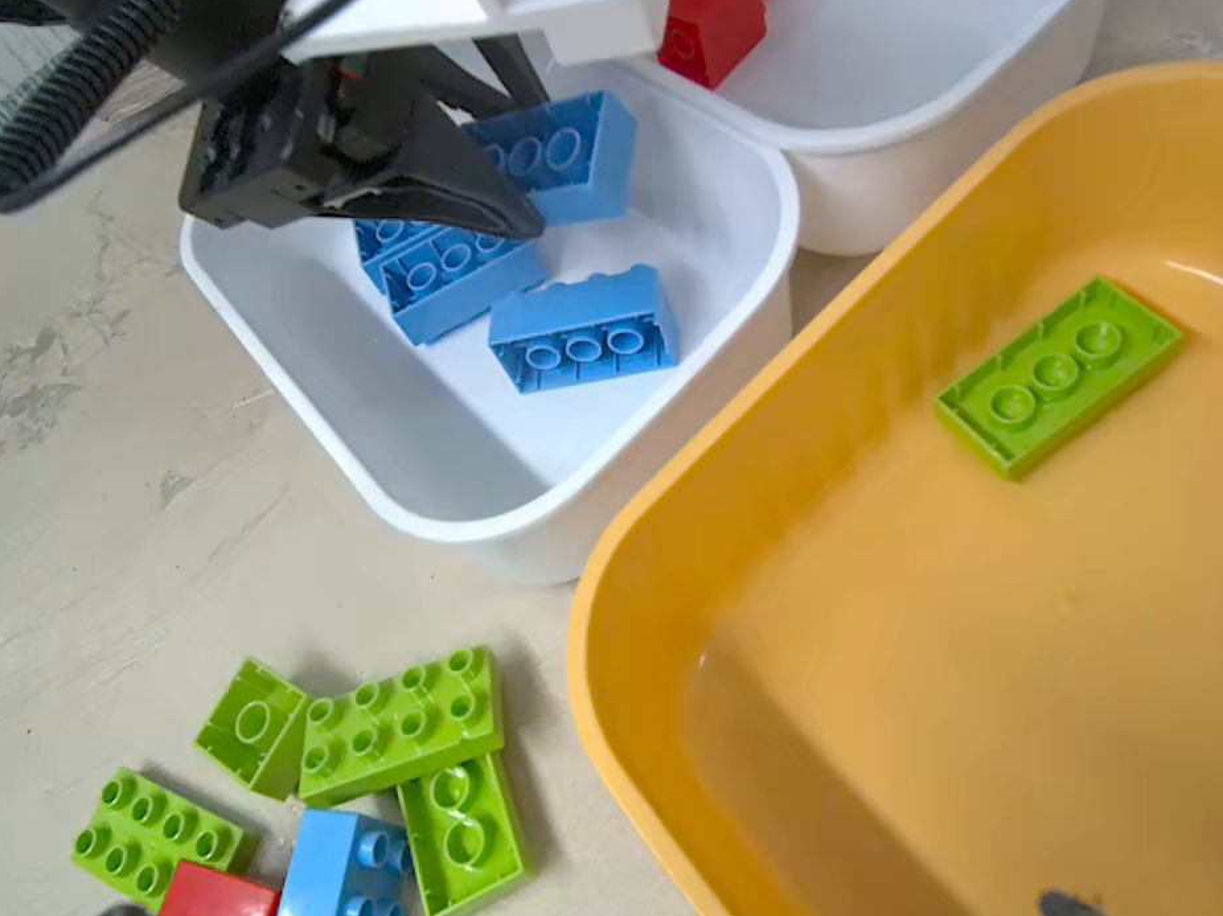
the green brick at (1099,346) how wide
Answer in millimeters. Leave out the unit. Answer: 35
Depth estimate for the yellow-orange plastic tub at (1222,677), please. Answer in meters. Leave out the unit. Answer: 0.229
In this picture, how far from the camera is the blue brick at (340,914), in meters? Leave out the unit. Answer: 0.247
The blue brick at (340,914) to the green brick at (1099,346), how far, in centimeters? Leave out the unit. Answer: 27.1
